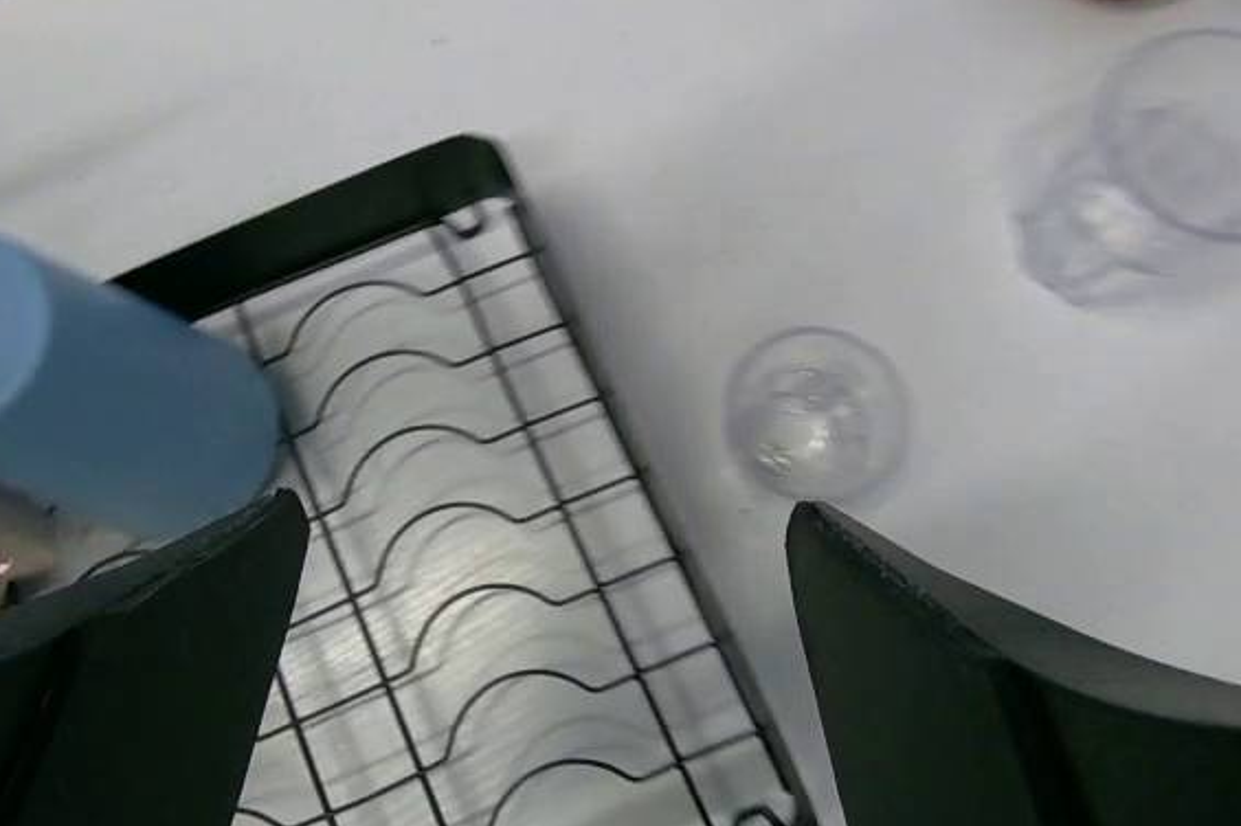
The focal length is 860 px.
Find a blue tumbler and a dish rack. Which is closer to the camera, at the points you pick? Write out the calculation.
Blue tumbler: pixel (25, 370), depth ≈ 22.5 cm
Dish rack: pixel (519, 737), depth ≈ 33.9 cm
Compare the depths: 22.5 < 33.9
Answer: blue tumbler
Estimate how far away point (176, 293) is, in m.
0.350
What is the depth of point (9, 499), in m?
0.295
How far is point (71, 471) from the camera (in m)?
0.260
